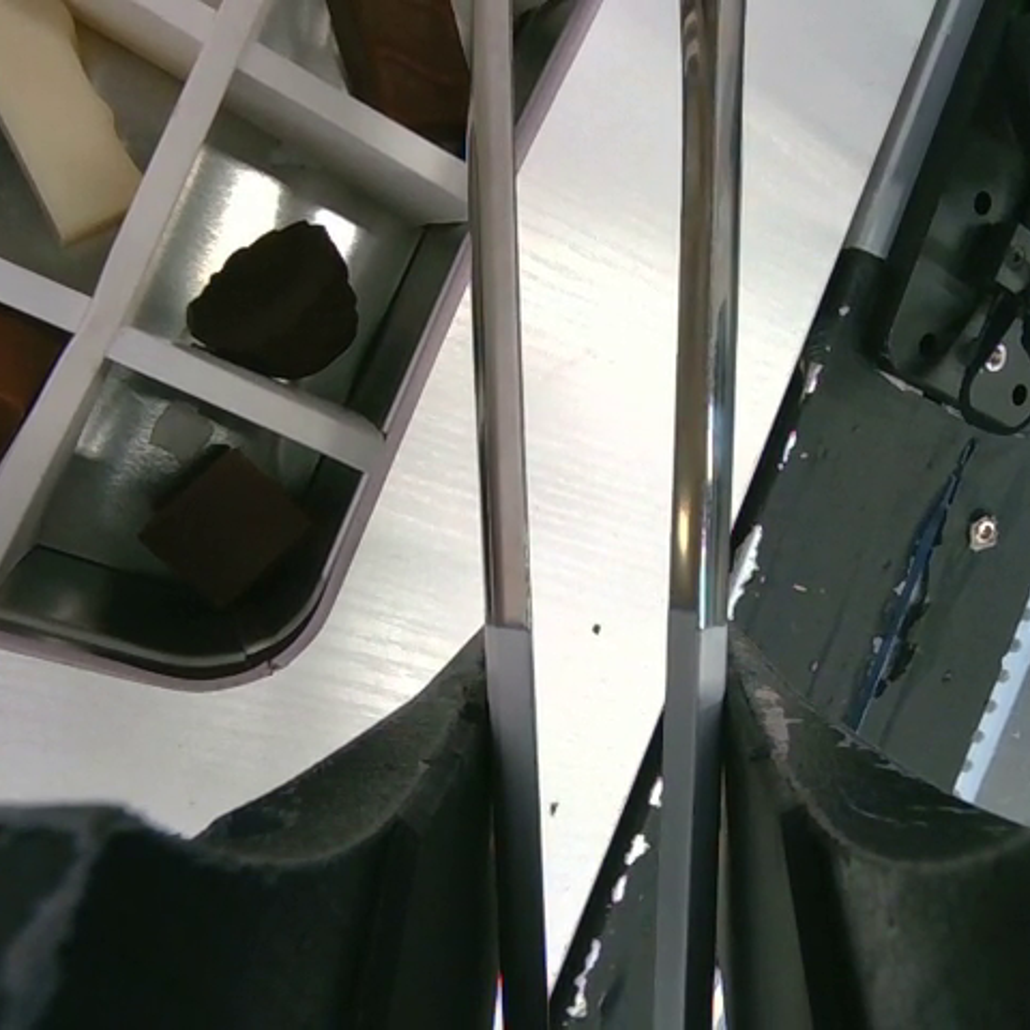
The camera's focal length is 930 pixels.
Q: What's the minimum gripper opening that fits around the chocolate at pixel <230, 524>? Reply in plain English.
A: Around 2.3 cm across.
